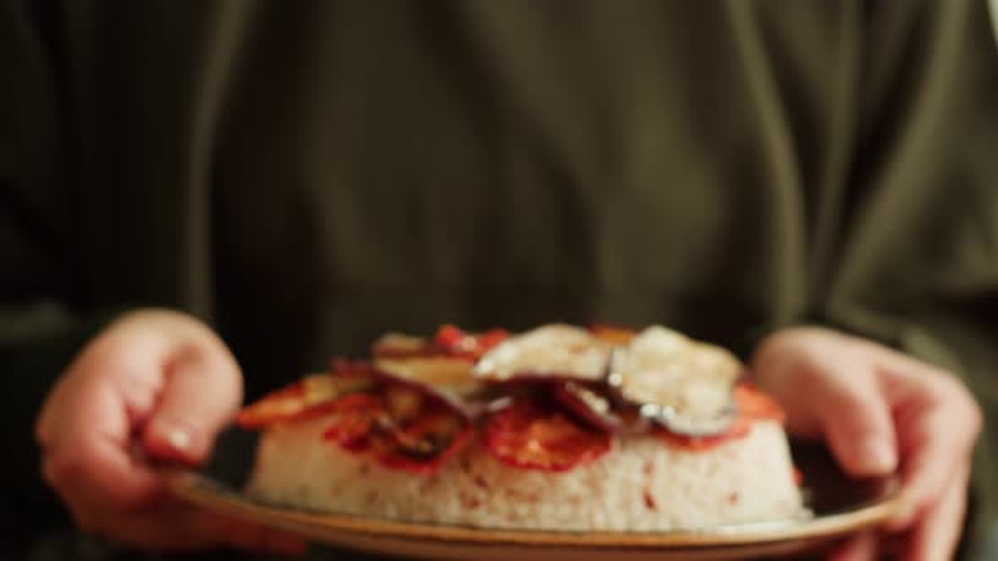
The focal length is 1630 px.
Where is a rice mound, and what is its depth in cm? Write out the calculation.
Location: (542, 494)
Edges: (252, 479), (800, 494)
Apparent size = sqrt((800 - 252)^2 + (494 - 479)^2) = 548 px
Physical size: about 19.6 cm
Depth = focal length * physical size / apparent size = 1630 * 19.6 / 548 = 58.3 cm
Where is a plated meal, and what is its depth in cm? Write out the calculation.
Location: (531, 436)
Edges: (237, 421), (785, 436)
Apparent size = sqrt((785 - 237)^2 + (436 - 421)^2) = 548 px
Physical size: about 19.8 cm
Depth = focal length * physical size / apparent size = 1630 * 19.8 / 548 = 58.9 cm
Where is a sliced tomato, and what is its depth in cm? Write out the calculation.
Location: (301, 399)
Edges: (235, 421), (371, 377)
Apparent size = sqrt((371 - 235)^2 + (421 - 377)^2) = 143 px
Physical size: about 5.5 cm
Depth = focal length * physical size / apparent size = 1630 * 5.5 / 143 = 62.7 cm
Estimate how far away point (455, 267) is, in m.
0.887
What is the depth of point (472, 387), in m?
0.594
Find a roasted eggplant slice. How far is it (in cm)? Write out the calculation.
Location: (547, 355)
Edges: (476, 365), (609, 350)
Apparent size = sqrt((609 - 476)^2 + (365 - 350)^2) = 134 px
Physical size: about 4.9 cm
Depth = focal length * physical size / apparent size = 1630 * 4.9 / 134 = 59.6 cm
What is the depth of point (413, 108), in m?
0.887
